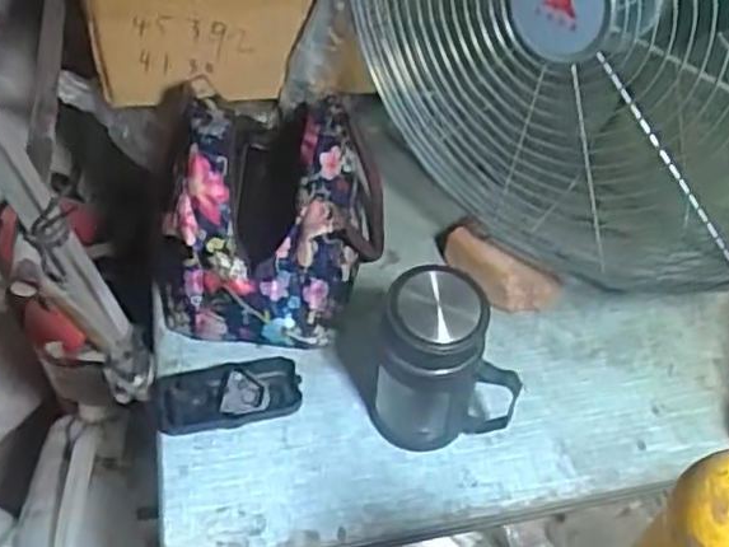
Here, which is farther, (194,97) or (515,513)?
(194,97)

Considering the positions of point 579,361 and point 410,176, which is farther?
point 410,176

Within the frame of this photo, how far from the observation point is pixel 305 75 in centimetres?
74.7

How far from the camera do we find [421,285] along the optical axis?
550 mm

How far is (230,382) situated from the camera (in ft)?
2.125

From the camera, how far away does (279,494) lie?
602 mm

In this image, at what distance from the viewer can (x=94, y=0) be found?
0.720m

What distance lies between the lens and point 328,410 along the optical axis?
0.656 metres

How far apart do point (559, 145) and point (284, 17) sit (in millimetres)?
299

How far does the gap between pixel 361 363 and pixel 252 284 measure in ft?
0.391

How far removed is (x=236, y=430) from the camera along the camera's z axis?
2.073 feet

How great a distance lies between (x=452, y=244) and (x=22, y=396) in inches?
30.52

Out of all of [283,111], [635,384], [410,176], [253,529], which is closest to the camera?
[253,529]

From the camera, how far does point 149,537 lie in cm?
82.2

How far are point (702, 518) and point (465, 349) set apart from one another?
30.0 centimetres

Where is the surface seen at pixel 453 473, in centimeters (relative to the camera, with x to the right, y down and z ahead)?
(7.1, 16.0, 62.1)

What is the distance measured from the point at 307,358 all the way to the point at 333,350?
0.025 meters

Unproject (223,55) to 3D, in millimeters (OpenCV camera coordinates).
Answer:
(-137, -212, 763)

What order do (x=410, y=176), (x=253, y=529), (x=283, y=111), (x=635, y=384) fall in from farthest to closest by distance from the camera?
(x=410, y=176)
(x=283, y=111)
(x=635, y=384)
(x=253, y=529)

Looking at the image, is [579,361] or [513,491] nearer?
[513,491]

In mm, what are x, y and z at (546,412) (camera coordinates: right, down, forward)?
(156, 119, 662)

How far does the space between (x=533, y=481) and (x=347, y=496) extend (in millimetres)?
147

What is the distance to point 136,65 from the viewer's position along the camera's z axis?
0.748 metres
